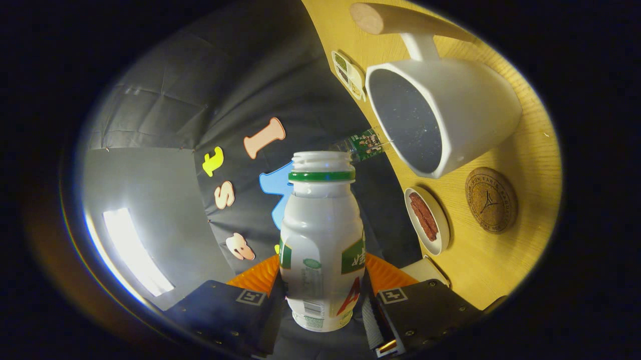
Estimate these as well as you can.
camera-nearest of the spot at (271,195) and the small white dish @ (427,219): the small white dish @ (427,219)
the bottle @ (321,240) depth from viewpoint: 8.0 centimeters
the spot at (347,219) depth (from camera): 8.7 centimeters
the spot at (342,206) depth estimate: 8.7 centimeters
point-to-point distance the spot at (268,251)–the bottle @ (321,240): 97.4 centimeters
